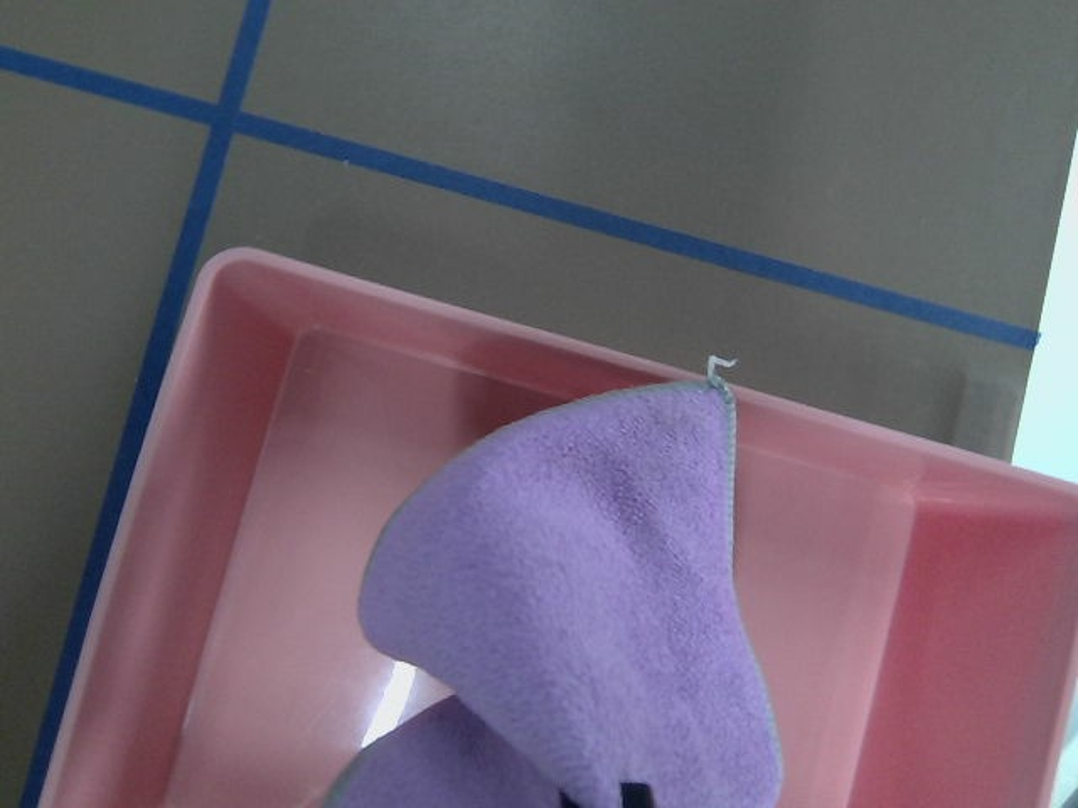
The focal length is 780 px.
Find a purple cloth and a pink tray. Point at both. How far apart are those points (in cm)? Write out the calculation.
Purple cloth: at (551, 576), depth ≈ 19.6 cm
Pink tray: at (907, 564), depth ≈ 36.7 cm
Difference in the image plane ≈ 17.3 cm
Depth difference = 36.7 - 19.6 = 17.1 cm
Straight-line distance = √(difference in the image plane² + depth difference²) = √(17.3² + 17.1²) = 24.3 cm
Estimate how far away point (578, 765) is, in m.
0.171
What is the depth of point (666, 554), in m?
0.212
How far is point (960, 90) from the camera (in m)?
0.384
